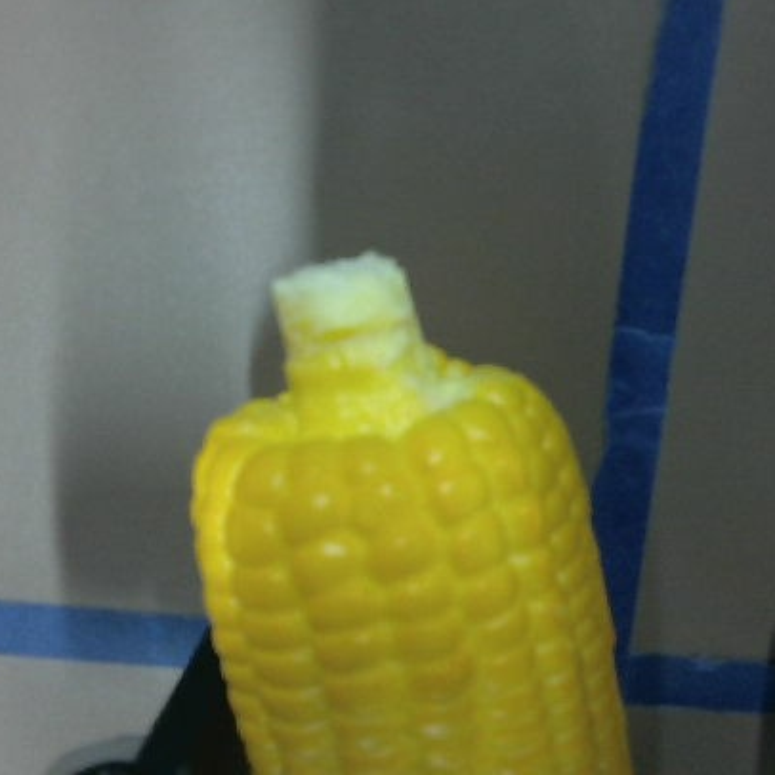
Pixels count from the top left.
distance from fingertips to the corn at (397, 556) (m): 0.070
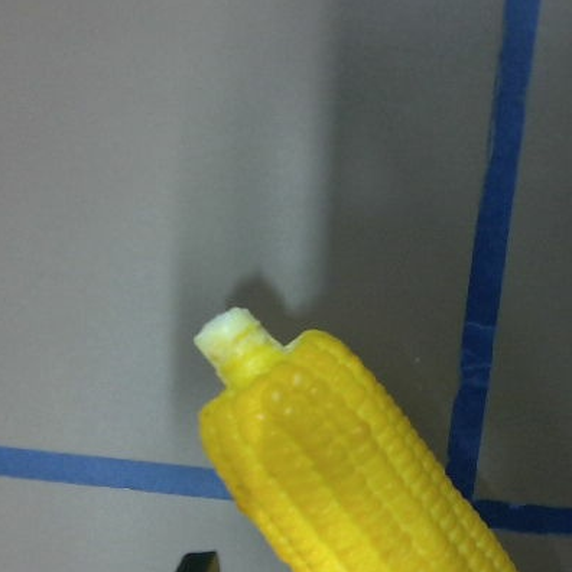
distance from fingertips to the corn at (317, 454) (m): 0.036
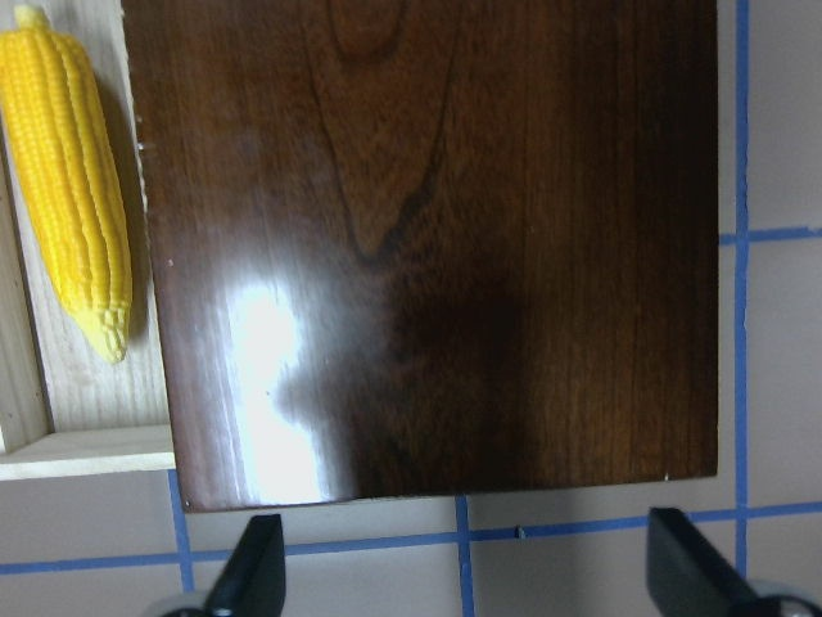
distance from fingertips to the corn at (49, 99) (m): 0.348
